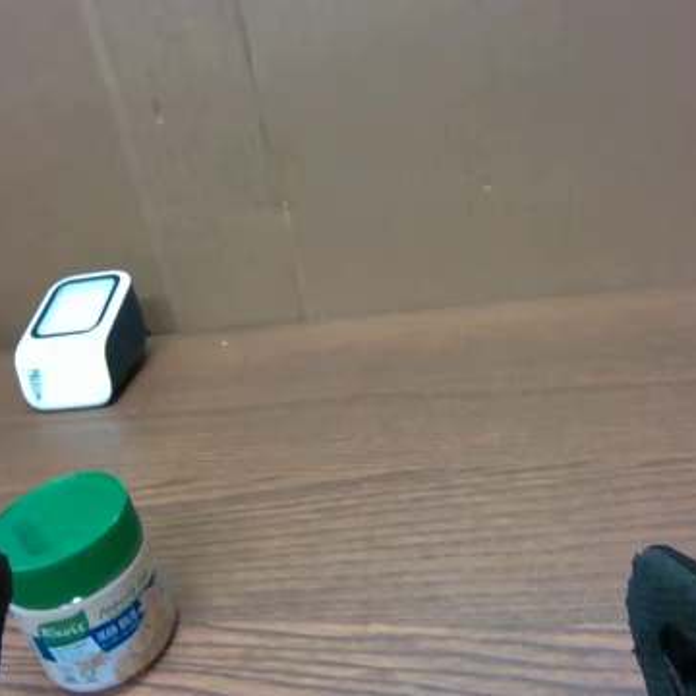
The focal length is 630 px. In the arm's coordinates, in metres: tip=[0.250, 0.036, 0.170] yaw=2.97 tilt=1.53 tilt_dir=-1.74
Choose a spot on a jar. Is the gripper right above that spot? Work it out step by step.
Jar: at (93, 611)
Spot straight below the gripper: below the image
Gap right in the image ~ -0.131 m
Gap up in the image ~ 0.122 m
Image right, in the arm's axes = (cos(yaw), sin(yaw)) = (cos(2.97), sin(2.97)) = (-0.985, 0.171)
Image up, in the arm's axes = (-sin(yaw), cos(yaw)) = (-0.171, -0.985)
Move = gap right * image right + gap up * image up = -0.131 * (-0.985, 0.171) + 0.122 * (-0.171, -0.985) = (0.108, -0.143) m
Goal = tip + move = (0.250, 0.036) + (0.108, -0.143) = (0.358, -0.107) m
Length of the move = sqrt(0.108**2 + (-0.143)**2) = 0.179 m
Lined up (within 0.02 m)? 0.179 >= 0.02, so no
